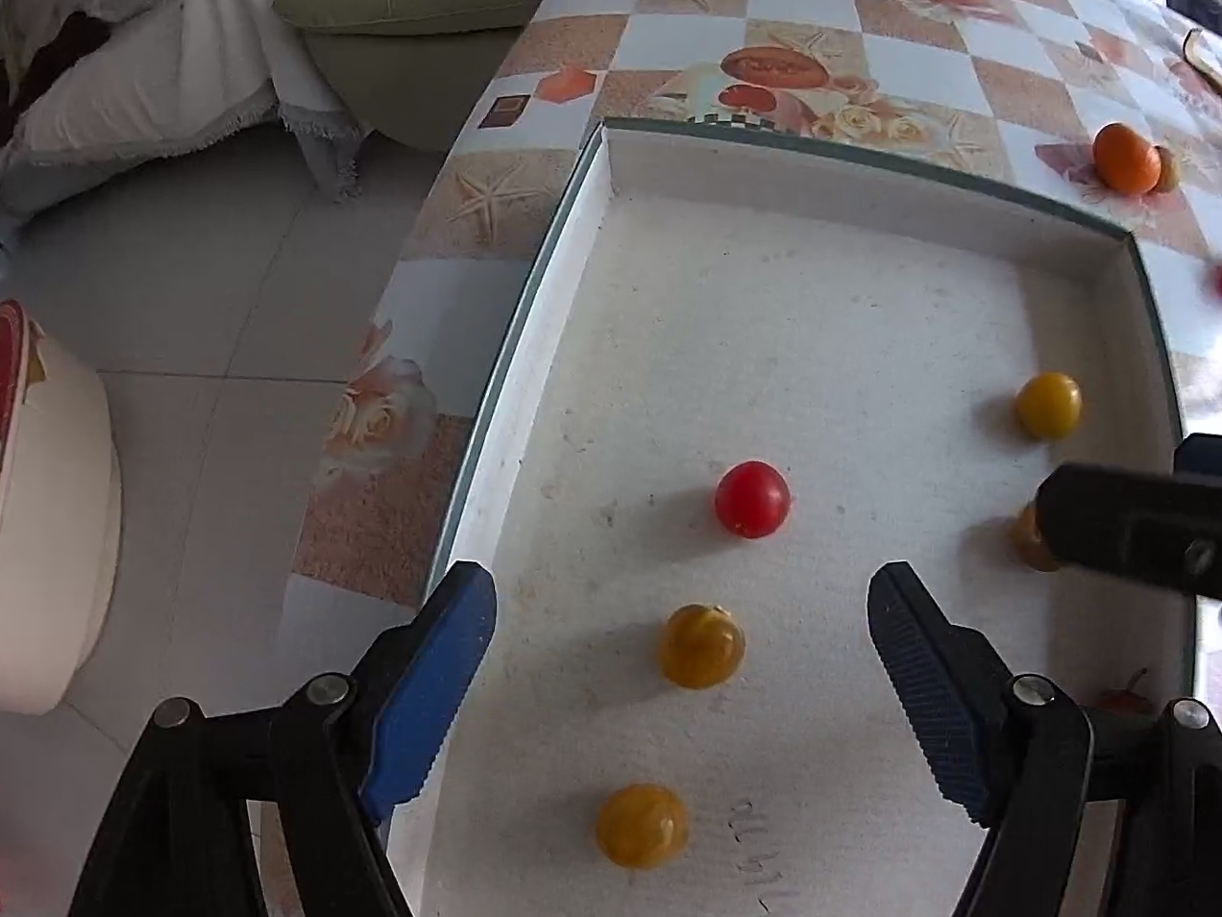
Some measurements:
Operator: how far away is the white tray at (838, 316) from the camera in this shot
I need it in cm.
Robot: 19.2 centimetres
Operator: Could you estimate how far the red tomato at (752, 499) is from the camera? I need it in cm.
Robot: 14.9 centimetres
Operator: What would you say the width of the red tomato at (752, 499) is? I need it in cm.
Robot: 1.9 centimetres
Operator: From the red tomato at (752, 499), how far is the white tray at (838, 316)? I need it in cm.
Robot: 7.7 centimetres
